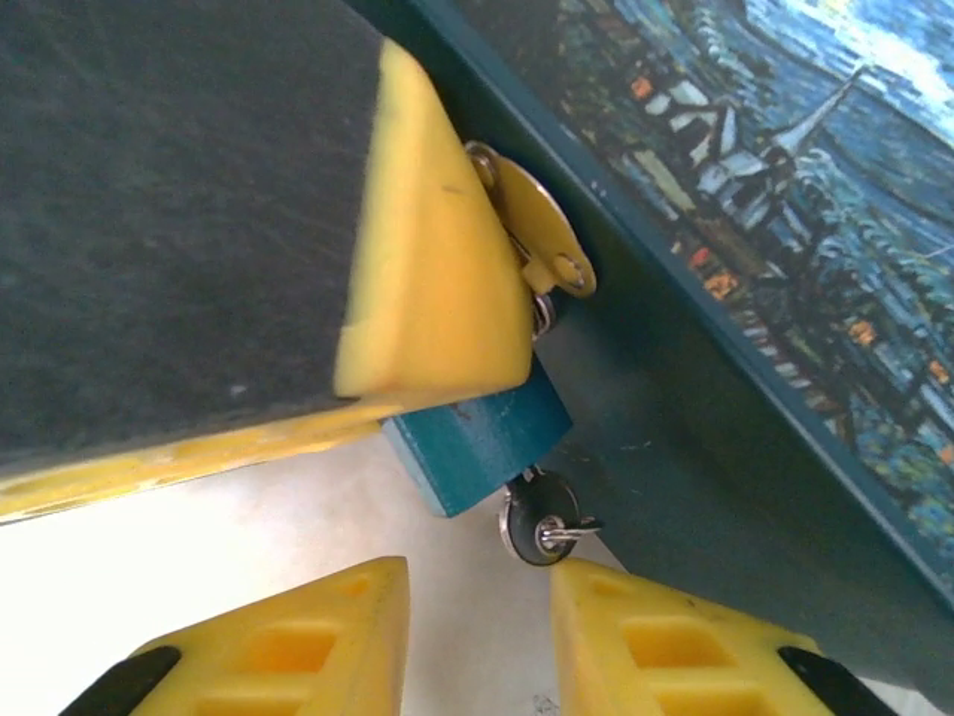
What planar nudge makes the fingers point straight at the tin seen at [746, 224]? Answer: Right 3.3 cm, then up 5.6 cm.
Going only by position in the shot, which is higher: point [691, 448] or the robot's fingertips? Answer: Point [691, 448].
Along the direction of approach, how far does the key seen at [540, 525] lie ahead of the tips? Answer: 0.6 cm.
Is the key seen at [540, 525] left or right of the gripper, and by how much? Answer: Right 1.0 cm.
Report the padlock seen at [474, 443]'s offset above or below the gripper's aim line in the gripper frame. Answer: Up 2.7 cm.
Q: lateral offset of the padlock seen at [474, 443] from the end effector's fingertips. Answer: Left 0.1 cm.
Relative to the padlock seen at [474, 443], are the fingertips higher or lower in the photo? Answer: Lower.
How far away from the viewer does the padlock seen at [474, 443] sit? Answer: 8.1 cm.
